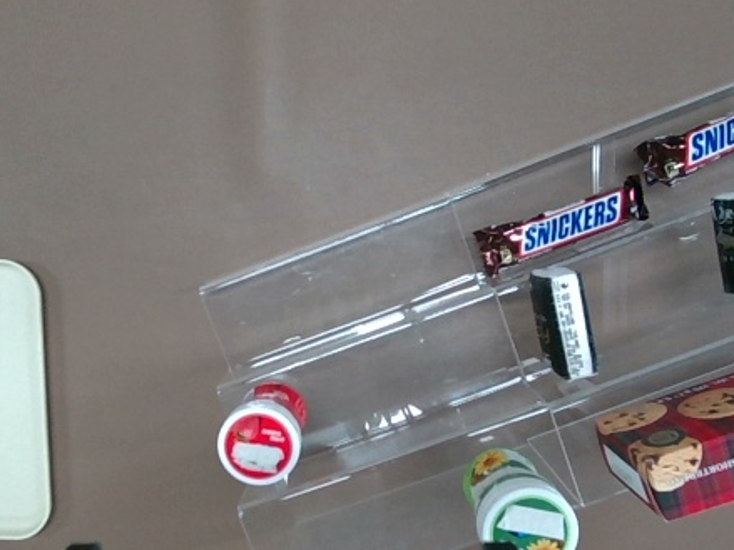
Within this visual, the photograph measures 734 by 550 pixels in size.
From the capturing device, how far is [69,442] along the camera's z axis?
58.6 centimetres

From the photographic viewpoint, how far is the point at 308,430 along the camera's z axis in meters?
0.582

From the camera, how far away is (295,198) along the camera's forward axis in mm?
575

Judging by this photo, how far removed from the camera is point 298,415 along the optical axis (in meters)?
0.458

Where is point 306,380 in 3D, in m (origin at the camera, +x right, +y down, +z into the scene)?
(-0.053, 0.093, 0.579)

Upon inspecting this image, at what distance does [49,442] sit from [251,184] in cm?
29.8

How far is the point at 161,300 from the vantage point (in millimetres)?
580

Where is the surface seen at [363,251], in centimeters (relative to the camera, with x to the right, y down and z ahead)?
(-0.3, -2.0, 57.4)

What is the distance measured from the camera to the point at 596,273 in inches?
22.75

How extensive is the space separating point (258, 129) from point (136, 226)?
5.36 inches

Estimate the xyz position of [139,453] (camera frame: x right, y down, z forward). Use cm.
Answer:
(-20.7, 16.3, 58.7)

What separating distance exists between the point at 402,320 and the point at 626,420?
0.677 feet

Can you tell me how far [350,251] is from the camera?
573mm

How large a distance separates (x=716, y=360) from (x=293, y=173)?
0.391 meters

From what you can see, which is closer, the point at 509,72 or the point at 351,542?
the point at 351,542

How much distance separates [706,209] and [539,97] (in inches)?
6.36

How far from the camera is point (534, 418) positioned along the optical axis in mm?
535

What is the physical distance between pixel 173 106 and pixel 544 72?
0.313 m

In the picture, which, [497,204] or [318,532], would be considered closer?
[318,532]

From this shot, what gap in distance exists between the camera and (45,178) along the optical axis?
22.68 inches

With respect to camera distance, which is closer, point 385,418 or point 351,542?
point 351,542
